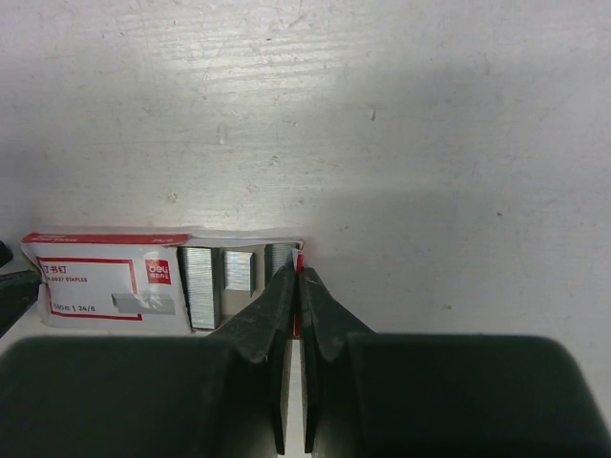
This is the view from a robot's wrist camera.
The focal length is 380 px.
viewer distance to pixel (219,263):
14.4 centimeters
range pixel (294,272) to pixel (157,18):
9.8 centimeters
pixel (157,18) vs pixel (414,322) nearer camera:
Pixel (157,18)
line length pixel (414,322) to pixel (25,105):
17.0 centimeters
est. distance pixel (219,263) to pixel (428,275):
8.0 centimeters
estimated depth of pixel (568,116):
12.1 centimeters
